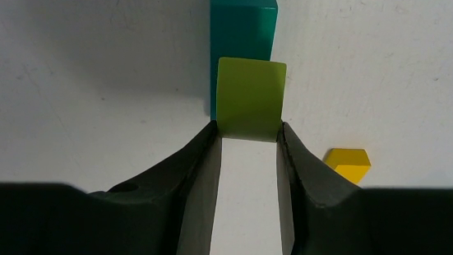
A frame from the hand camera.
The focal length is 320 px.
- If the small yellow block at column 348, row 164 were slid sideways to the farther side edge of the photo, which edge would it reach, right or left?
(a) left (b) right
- (a)
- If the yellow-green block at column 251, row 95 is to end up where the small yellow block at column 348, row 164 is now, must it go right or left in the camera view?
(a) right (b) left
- (a)
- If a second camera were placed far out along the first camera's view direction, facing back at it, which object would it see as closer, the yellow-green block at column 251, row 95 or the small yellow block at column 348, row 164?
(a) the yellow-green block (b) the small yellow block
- (b)
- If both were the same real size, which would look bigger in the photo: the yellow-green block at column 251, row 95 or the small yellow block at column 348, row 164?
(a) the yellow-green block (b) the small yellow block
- (a)
